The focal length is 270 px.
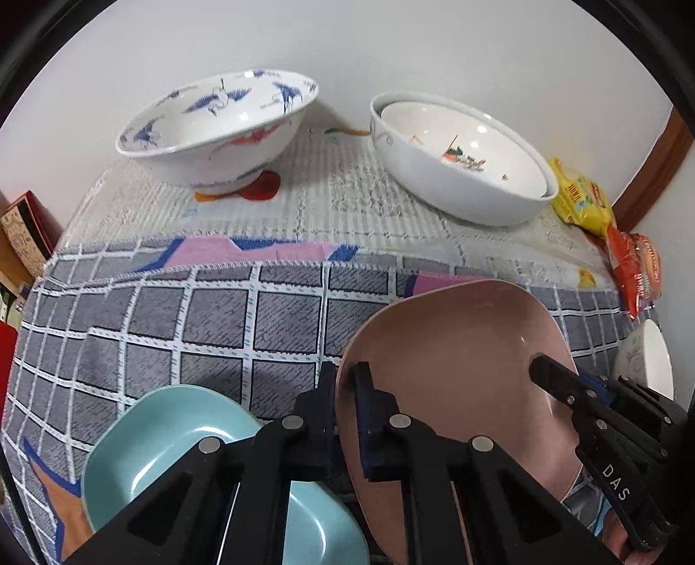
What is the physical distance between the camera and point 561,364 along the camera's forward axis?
11.7 centimetres

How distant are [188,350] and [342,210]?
156mm

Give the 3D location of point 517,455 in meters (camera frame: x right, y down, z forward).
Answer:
(0.106, 0.103, 0.114)

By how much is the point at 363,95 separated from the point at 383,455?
0.34 m

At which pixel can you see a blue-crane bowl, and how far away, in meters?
[217,125], 0.235 meters

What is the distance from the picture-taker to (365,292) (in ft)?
0.54

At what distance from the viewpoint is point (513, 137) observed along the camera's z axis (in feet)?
0.79

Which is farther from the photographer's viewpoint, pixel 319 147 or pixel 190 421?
pixel 319 147

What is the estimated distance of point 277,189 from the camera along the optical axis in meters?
0.22

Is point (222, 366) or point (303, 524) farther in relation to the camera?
point (222, 366)

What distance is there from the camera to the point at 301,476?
0.203 feet

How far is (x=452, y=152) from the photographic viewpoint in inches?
10.87

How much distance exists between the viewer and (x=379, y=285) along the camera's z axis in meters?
0.17

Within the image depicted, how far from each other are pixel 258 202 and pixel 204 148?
8.1 cm

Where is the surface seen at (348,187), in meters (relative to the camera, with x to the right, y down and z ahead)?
(0.001, -0.086, 0.233)

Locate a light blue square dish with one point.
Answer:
(170, 444)

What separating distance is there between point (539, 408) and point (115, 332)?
0.28 m

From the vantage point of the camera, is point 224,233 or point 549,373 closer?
point 549,373

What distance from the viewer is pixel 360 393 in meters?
0.09

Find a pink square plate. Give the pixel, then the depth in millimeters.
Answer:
(457, 360), 142 millimeters
